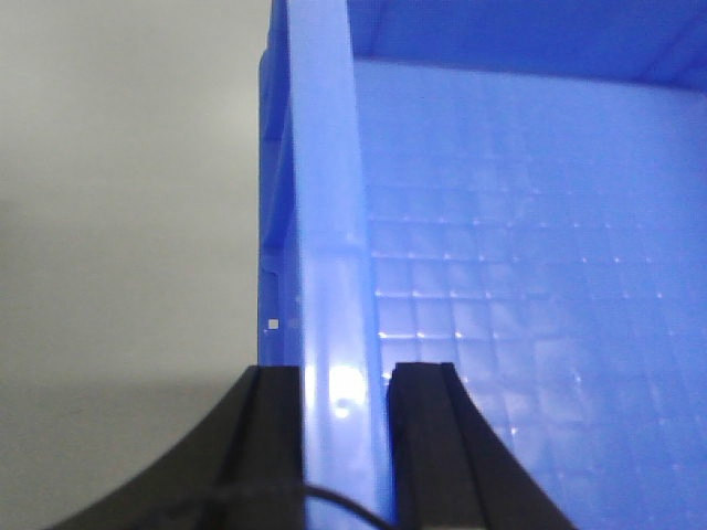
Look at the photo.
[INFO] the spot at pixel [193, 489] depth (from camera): 7.1cm.
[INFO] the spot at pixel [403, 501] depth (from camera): 8.2cm.
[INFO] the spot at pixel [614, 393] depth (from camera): 28.2cm.
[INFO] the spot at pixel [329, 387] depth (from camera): 9.7cm.
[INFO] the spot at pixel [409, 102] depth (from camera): 32.8cm.
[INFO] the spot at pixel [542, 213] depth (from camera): 31.9cm.
